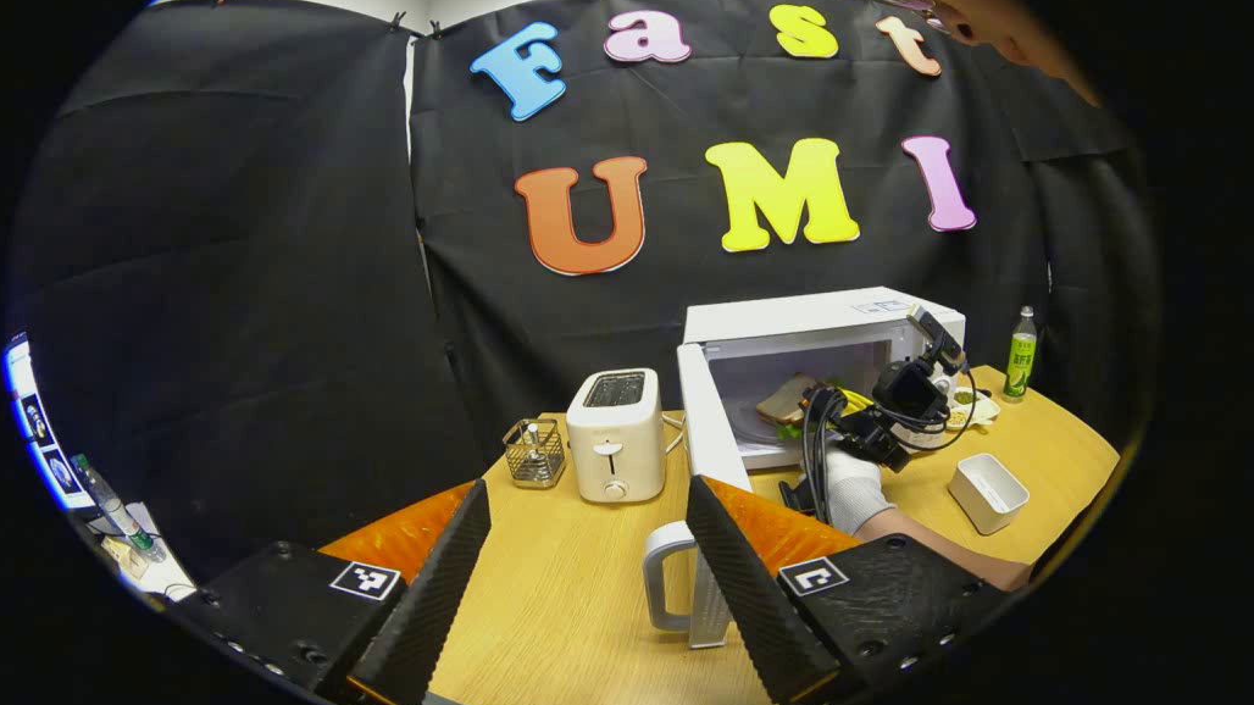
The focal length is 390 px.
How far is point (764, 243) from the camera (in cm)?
83.2
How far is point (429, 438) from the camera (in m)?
0.853
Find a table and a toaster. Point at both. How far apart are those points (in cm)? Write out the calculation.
Table: at (564, 606), depth ≈ 31.5 cm
Toaster: at (616, 436), depth ≈ 48.1 cm
Gap in the image plane ≈ 19.6 cm
Depth gap = 48.1 − 31.5 = 16.6 cm
Total distance = √(gap in the image plane² + depth gap²) = √(19.6² + 16.6²) = 25.7 cm
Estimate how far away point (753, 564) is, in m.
0.077
